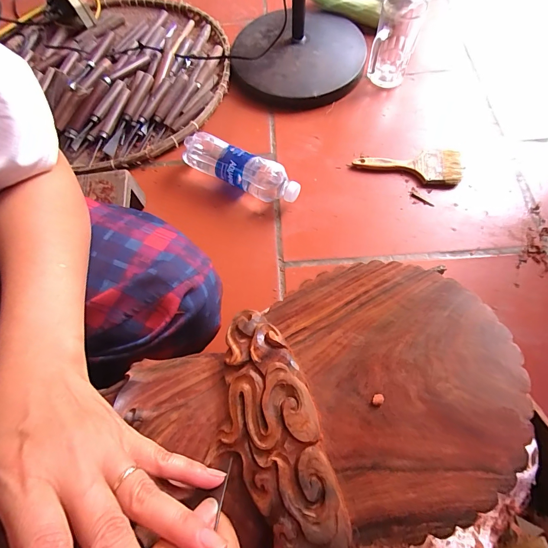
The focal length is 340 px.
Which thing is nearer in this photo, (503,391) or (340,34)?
(503,391)

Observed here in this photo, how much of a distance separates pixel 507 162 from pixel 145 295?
624 millimetres

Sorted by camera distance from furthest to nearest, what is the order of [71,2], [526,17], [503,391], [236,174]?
1. [526,17]
2. [71,2]
3. [236,174]
4. [503,391]

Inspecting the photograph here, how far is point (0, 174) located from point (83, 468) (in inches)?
9.08

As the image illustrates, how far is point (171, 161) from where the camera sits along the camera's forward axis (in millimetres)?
627

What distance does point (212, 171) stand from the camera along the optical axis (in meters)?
0.587

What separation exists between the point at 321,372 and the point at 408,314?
0.072 metres

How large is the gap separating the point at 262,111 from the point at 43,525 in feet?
2.204

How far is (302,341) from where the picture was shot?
0.247 m

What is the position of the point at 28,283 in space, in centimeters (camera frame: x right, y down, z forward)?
(-17.8, 0.7, 24.6)

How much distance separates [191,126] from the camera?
24.97 inches

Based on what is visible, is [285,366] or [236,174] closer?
[285,366]

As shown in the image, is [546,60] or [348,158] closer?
[348,158]

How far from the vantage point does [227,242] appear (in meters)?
0.570

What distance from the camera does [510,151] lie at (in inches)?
23.39

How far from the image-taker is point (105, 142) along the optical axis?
631mm

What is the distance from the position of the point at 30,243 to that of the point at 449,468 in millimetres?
322

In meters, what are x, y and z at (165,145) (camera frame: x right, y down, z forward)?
(-0.196, -0.231, 0.612)

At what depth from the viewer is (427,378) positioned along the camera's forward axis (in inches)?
8.18

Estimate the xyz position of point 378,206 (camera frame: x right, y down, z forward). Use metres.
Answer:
(0.172, -0.111, 0.559)

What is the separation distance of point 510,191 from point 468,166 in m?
0.079

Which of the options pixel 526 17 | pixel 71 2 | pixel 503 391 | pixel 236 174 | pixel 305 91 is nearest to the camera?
pixel 503 391

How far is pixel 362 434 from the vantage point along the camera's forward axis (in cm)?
20.1
